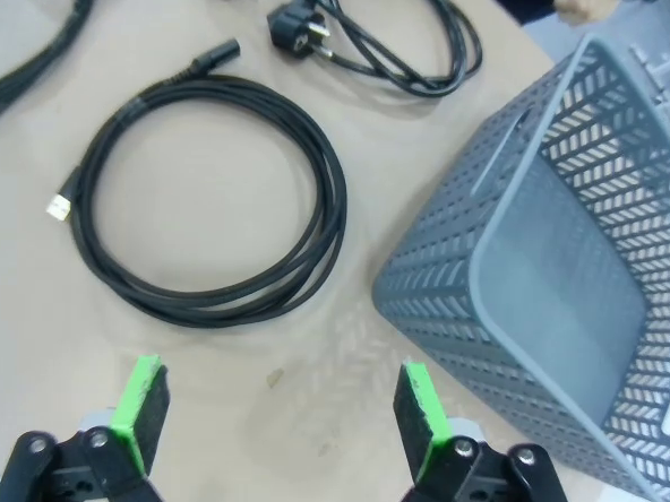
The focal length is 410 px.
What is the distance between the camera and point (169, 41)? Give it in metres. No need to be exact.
0.25 metres

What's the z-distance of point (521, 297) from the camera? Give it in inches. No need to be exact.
12 inches

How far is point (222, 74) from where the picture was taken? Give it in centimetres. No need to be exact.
25 centimetres

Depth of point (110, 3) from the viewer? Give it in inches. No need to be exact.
9 inches

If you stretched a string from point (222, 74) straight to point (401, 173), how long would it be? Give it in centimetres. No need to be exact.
14 centimetres

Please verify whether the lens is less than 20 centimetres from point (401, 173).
nope

